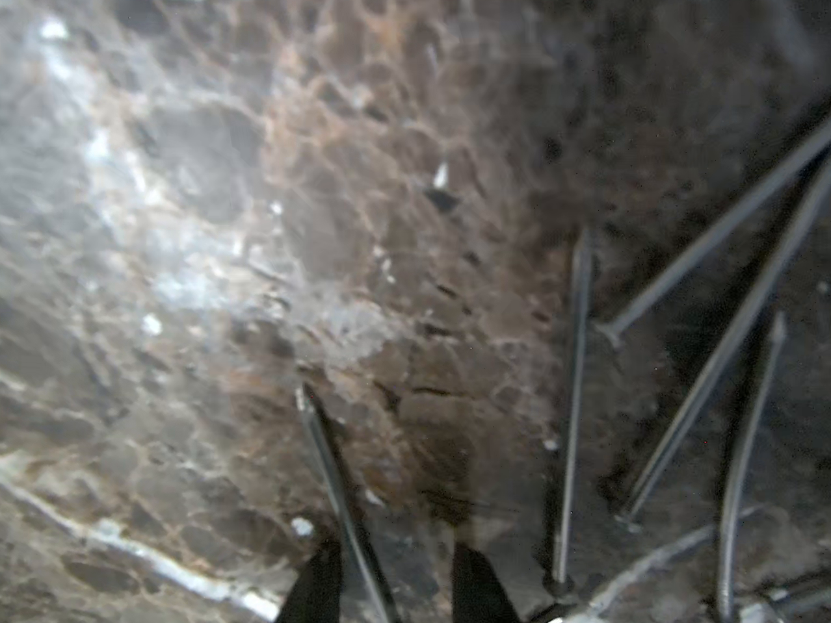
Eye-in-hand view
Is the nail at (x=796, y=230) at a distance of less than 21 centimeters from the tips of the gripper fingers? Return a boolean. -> true
